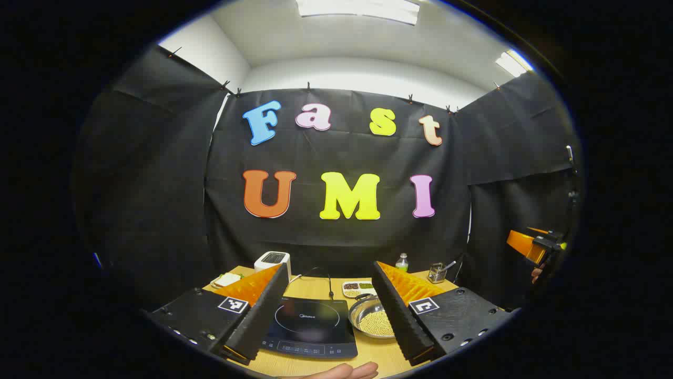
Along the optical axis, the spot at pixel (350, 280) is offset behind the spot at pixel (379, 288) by 60 centimeters.
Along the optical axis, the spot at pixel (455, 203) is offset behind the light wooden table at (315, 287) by 26 centimeters.
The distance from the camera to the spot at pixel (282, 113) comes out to 98 centimeters.
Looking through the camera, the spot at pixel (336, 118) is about 98 centimeters away.
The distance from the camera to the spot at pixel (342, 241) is 89 centimeters.
